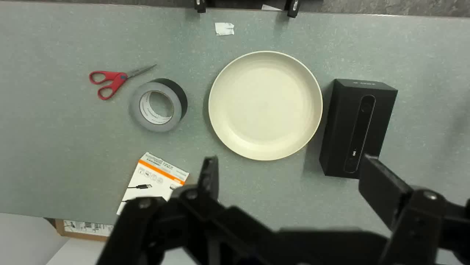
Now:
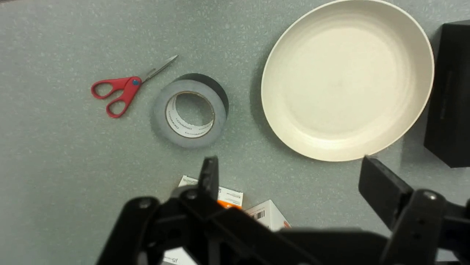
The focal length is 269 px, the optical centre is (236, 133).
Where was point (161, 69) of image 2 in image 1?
[142, 71]
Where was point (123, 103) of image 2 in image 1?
[111, 90]
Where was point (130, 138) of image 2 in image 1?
[111, 117]
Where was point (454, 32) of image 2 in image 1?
[337, 86]
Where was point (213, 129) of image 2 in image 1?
[171, 121]
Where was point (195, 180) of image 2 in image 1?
[155, 157]
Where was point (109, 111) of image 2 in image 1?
[100, 94]
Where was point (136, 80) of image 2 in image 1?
[123, 75]
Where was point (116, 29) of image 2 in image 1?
[115, 37]
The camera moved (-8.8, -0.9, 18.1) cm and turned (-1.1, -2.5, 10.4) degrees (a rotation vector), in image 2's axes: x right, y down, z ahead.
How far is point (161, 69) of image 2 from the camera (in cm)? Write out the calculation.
Match in image 1: (142, 71)
Lens distortion: small
Corrected for the turn = (142, 71) rotated by (1.1, 2.5, -10.4) degrees = (145, 83)
Disparity in x = 145 − 161 = -16 px
Pixels from centre = 145 − 236 = -91 px
Depth = (focal length × move right − pixels from centre × move ahead) ÷ disparity = (269 × (-8.8) − (-91) × 18.1) ÷ (-16) = (-2367.2 − (-1647.1)) ÷ (-16) = -720.1 ÷ (-16) = 45.0 cm
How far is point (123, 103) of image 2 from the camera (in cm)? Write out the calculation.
Match in image 1: (111, 90)
Lens distortion: small
Corrected for the turn = (111, 90) rotated by (1.1, 2.5, -10.4) degrees = (119, 107)
Disparity in x = 119 − 123 = -4 px, too small to triangulate
Depth by eye ≈ 48.9 cm
